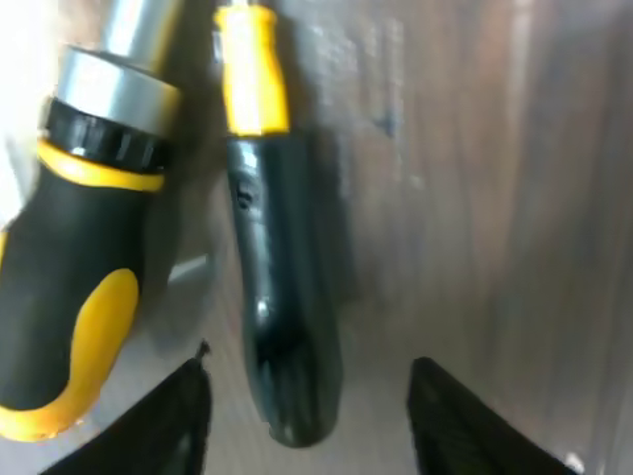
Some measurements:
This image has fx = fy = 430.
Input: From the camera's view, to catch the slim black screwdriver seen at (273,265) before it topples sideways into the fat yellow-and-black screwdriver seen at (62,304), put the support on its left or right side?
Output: Left
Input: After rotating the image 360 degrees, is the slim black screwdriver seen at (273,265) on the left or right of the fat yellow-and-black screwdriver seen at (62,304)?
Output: Right
